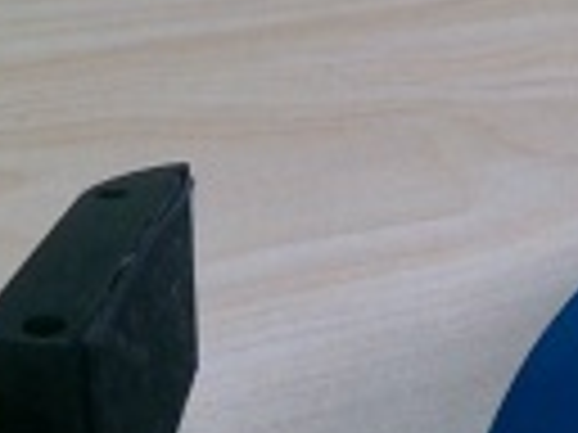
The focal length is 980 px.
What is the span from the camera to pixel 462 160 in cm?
20.0

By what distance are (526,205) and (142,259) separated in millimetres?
120

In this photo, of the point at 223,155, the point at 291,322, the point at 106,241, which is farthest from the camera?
the point at 223,155

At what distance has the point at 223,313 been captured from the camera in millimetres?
180

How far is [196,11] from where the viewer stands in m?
0.229

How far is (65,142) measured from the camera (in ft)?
0.671

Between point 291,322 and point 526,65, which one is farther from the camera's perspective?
point 526,65

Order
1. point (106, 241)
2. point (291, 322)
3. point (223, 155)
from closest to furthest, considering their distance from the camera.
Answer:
point (106, 241) → point (291, 322) → point (223, 155)

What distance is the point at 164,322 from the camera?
0.097 metres

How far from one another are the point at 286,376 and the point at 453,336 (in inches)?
1.22

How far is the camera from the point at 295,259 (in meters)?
0.186

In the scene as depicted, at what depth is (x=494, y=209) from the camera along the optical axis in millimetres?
193

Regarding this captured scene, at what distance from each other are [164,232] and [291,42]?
0.433 feet

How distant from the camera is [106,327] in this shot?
79mm

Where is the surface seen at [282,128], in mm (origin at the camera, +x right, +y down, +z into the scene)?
(-1, -18, 206)

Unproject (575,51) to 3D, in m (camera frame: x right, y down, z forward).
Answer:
(0.066, -0.038, 0.220)

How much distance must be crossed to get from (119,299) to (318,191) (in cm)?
11.6

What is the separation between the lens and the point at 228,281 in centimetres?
18.4

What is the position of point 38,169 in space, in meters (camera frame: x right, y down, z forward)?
(-0.049, -0.009, 0.201)

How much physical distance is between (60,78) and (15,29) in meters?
0.019

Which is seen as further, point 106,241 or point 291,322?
point 291,322

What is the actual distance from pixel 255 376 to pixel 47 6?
0.107 meters
